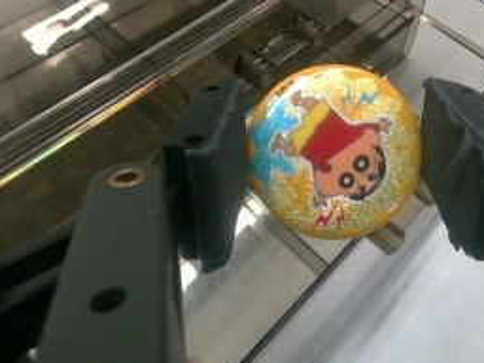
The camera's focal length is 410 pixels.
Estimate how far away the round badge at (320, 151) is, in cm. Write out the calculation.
True span ≈ 4.4 cm
Edges: (250, 151), (420, 151)
Span in the image = 420 - 250 = 170 px
Depth = focal length · true span / span in the image = 410 · 4.4 / 170 = 10.6 cm
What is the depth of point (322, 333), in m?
0.17
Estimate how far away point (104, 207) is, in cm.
6.8
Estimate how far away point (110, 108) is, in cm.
9.9
